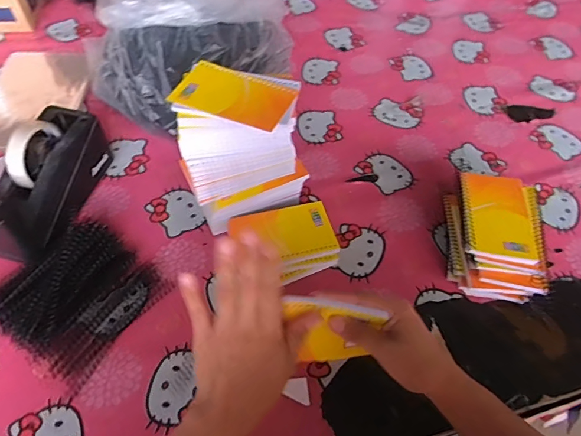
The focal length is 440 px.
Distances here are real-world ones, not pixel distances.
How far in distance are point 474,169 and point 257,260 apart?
475 mm

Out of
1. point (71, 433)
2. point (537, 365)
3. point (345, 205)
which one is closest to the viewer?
point (71, 433)

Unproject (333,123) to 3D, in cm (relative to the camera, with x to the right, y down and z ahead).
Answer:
(7.5, -16.4, 75.6)

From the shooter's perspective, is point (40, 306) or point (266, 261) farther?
point (40, 306)

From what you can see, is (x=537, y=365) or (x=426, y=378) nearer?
(x=426, y=378)

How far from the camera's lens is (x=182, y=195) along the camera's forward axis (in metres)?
0.65

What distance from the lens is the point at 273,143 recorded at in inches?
20.34

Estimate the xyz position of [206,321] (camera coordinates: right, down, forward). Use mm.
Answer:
(-74, 91, 384)

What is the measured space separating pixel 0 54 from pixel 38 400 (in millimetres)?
694

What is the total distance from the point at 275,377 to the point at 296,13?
2.739 feet

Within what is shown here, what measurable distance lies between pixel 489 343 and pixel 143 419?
0.41 metres

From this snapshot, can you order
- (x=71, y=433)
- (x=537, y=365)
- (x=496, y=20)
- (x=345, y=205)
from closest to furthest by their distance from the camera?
(x=71, y=433), (x=537, y=365), (x=345, y=205), (x=496, y=20)

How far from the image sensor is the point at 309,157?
2.309ft

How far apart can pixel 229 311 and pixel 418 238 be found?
339 mm

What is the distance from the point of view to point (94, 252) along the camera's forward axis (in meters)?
0.55

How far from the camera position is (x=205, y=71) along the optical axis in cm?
52.1

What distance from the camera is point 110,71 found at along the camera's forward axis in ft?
2.15

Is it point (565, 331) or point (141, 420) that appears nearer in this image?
point (141, 420)

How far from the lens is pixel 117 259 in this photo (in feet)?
1.86

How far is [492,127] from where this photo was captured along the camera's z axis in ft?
2.53

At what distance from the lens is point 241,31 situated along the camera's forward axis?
661 millimetres

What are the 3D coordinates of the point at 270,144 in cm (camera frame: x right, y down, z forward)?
(-2.3, -8.7, 51.7)

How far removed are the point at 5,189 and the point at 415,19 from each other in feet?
2.86
